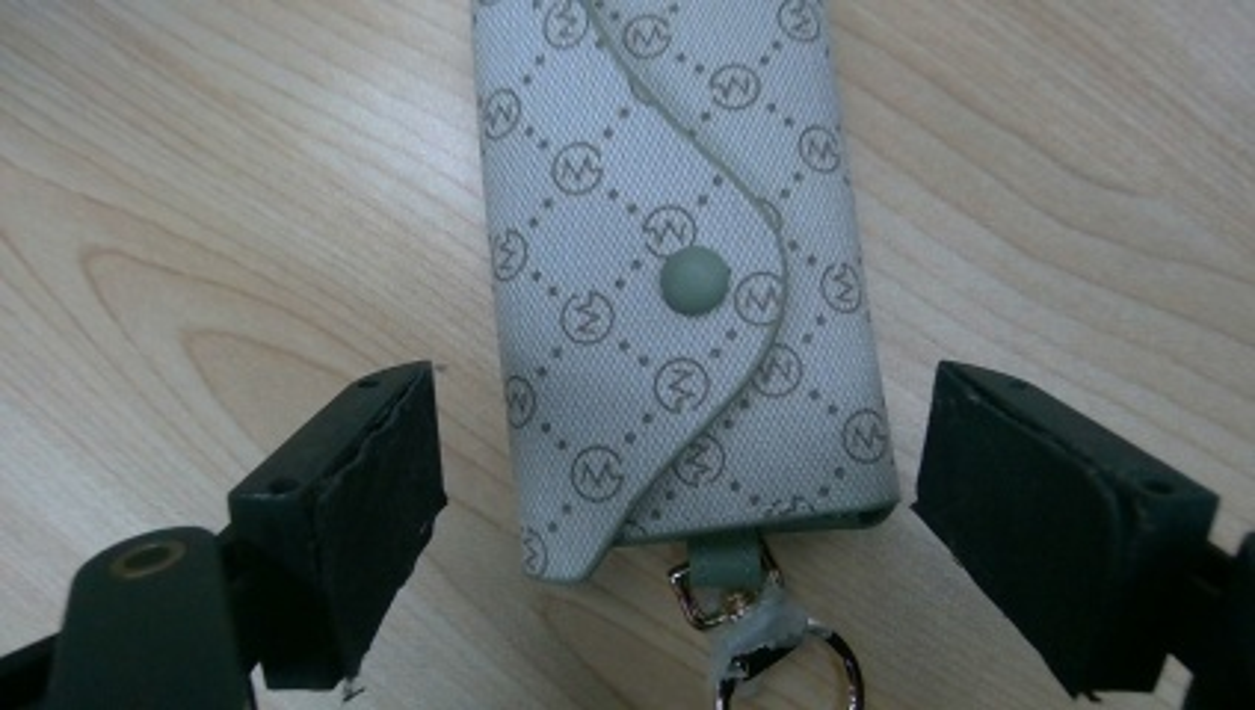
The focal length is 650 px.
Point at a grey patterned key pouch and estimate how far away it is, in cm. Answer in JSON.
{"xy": [682, 282], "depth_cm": 9.9}
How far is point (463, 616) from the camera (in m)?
0.123
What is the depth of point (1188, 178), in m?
0.123
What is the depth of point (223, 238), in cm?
13.1
